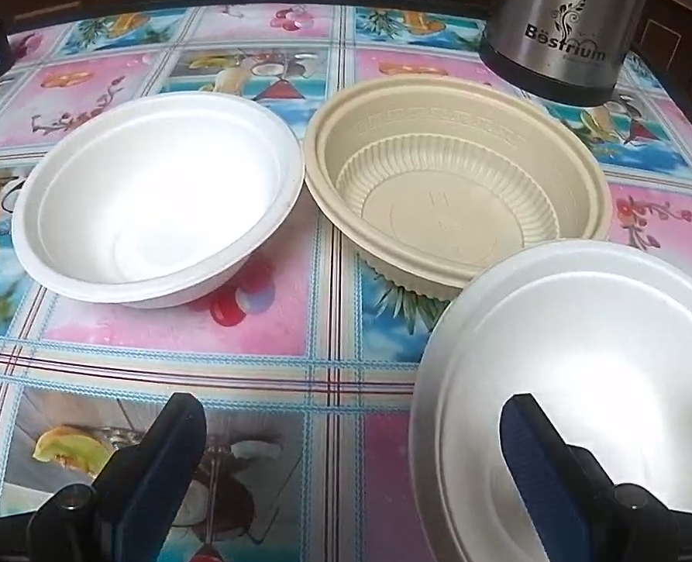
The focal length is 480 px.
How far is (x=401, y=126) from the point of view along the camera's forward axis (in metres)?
0.253

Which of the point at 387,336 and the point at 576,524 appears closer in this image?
the point at 576,524

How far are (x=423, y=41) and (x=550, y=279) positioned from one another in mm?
310

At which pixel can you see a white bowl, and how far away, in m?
(160,197), 0.233 m

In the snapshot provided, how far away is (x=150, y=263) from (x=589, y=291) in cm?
19.3

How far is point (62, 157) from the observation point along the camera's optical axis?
7.88 inches

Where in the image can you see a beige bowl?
(458, 181)

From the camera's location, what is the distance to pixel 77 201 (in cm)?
20.6

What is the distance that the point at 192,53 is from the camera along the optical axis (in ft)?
1.154

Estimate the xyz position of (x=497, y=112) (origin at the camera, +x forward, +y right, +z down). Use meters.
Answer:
(0.247, 0.085, -0.095)

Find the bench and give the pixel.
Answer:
[326, 336]

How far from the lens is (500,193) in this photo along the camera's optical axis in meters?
0.260

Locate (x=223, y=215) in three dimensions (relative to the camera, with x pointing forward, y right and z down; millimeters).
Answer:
(229, -60, -32)

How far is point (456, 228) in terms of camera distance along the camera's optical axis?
242 millimetres

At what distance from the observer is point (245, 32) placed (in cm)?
37.5

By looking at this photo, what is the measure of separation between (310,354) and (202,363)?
4.4cm

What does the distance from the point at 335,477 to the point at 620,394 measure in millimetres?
118

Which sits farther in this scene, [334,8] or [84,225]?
[334,8]

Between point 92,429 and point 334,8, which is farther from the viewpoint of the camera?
point 334,8

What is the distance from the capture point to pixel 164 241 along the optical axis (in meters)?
0.225
